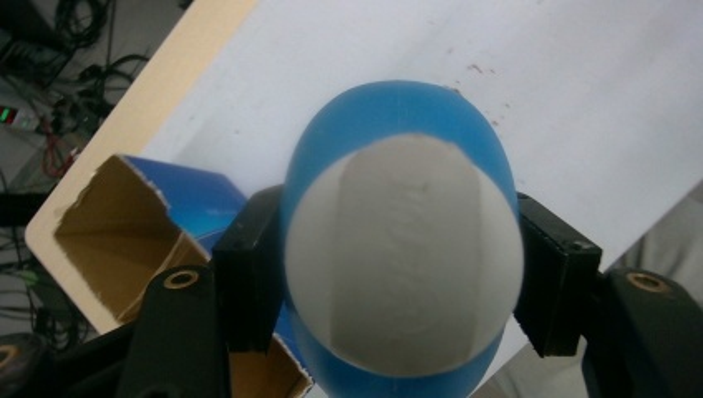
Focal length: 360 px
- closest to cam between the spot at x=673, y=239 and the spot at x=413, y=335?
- the spot at x=413, y=335
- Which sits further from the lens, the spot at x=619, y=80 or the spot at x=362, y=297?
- the spot at x=619, y=80
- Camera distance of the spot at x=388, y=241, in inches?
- approx. 2.6 inches
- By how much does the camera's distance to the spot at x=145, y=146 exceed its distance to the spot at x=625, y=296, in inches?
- approx. 16.5 inches
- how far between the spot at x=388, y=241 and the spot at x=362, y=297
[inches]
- approx. 0.5 inches
